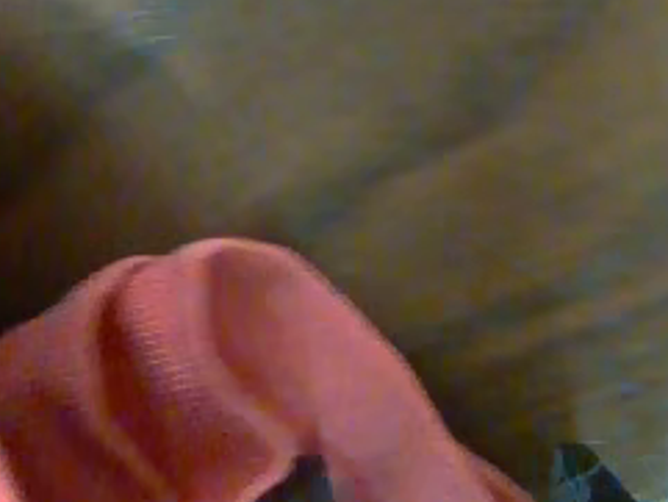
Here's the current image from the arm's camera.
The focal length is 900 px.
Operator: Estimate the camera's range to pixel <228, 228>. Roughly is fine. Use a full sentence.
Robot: Pixel <228, 228> appears at a camera distance of 10 centimetres.
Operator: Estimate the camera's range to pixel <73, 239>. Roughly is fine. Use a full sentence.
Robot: Pixel <73, 239> appears at a camera distance of 10 centimetres.
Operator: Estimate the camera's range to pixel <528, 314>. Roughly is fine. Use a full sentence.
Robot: Pixel <528, 314> appears at a camera distance of 9 centimetres.
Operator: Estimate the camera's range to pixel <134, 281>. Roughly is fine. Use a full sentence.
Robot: Pixel <134, 281> appears at a camera distance of 9 centimetres.
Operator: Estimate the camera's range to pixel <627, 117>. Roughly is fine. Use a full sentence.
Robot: Pixel <627, 117> appears at a camera distance of 9 centimetres.
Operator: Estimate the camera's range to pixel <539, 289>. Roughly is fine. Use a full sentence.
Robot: Pixel <539, 289> appears at a camera distance of 9 centimetres.
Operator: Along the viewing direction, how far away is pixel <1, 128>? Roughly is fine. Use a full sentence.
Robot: Pixel <1, 128> is at a depth of 10 centimetres.
